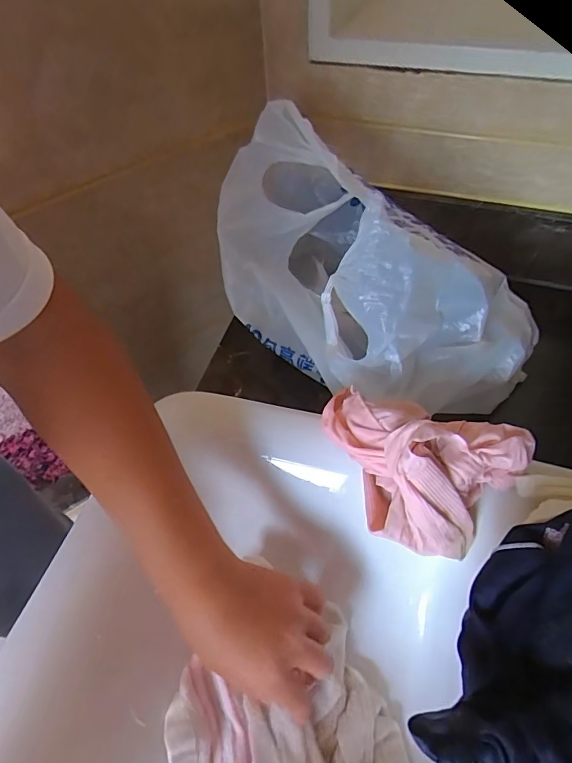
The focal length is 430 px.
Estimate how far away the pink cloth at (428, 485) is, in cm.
31.7
